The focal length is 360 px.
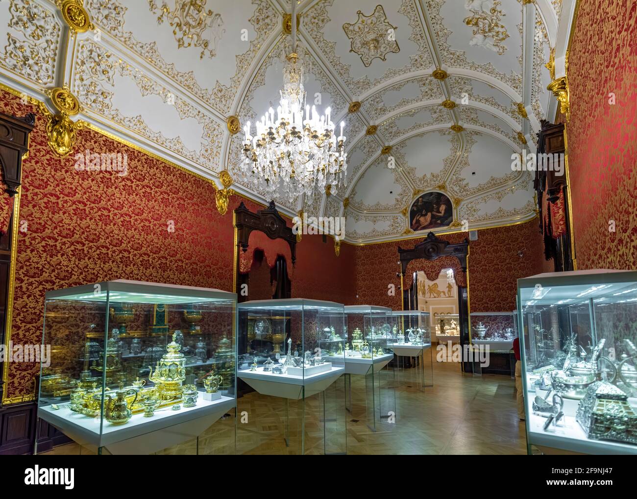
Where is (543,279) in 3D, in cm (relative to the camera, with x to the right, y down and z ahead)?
(121, 16, 192)

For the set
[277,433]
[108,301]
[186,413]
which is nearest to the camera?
[108,301]

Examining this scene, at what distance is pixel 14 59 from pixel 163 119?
241cm

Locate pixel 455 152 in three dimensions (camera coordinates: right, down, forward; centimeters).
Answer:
(500, -355, 1303)

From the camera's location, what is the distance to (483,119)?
10.9 metres

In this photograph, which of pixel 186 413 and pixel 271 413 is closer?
pixel 186 413

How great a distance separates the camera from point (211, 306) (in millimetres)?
3893

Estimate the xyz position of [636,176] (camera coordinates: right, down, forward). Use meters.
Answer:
(1.89, -0.43, 2.12)

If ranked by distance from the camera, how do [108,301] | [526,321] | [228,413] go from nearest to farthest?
[526,321]
[108,301]
[228,413]

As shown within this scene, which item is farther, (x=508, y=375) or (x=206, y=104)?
(x=508, y=375)

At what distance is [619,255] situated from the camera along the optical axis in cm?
253

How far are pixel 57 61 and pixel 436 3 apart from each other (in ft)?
22.5

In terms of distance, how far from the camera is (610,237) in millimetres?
2756

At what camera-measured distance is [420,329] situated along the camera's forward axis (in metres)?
10.2

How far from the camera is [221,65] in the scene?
7371 mm

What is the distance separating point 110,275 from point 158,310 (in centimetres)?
306

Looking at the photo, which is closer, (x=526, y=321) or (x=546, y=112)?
(x=526, y=321)

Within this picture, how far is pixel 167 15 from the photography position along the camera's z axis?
240 inches

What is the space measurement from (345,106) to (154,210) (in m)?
6.21

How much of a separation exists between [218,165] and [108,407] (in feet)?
21.3

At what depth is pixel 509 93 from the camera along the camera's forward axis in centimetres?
827

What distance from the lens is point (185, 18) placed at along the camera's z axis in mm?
6297

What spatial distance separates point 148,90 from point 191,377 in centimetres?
537
